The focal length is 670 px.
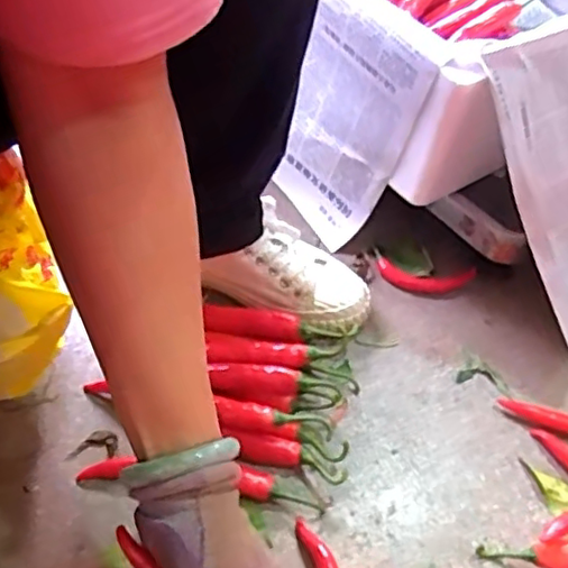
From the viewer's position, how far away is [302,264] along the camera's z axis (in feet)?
1.950

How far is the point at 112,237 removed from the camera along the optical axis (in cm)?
33.7

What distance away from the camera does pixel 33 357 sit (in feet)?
1.545

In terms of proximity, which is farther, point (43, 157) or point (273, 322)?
point (273, 322)

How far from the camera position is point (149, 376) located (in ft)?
1.167

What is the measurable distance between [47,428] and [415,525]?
290mm

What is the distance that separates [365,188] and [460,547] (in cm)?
32.4

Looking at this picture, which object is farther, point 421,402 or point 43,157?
point 421,402

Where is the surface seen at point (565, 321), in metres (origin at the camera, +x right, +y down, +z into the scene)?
(0.232, 0.031, 0.561)

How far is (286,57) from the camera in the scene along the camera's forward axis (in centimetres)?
43.2

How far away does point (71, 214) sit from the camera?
1.095 ft

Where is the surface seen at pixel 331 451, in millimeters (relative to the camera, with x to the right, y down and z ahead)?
(37, 130, 523)

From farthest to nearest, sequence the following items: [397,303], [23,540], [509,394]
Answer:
[397,303] → [509,394] → [23,540]

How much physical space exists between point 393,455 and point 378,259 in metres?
0.203

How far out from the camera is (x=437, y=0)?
651 millimetres

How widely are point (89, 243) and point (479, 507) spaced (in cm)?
35.8

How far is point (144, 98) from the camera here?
0.319 metres

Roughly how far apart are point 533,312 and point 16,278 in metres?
0.463

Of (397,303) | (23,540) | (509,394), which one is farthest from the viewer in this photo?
(397,303)

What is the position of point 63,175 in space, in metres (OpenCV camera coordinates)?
(-0.107, -0.052, 0.326)

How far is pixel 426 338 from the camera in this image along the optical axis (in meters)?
0.616

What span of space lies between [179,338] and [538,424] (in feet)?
1.130

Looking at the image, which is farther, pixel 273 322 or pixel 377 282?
pixel 377 282
